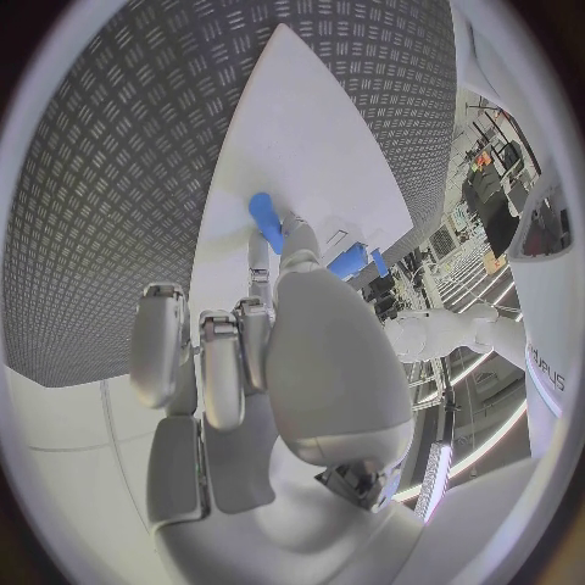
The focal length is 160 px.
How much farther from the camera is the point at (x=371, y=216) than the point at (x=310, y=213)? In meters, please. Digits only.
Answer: 0.045
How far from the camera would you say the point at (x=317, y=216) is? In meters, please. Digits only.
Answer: 0.139
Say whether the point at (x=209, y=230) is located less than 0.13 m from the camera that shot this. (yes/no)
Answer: Yes
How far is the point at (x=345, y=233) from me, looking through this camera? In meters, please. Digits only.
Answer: 0.159
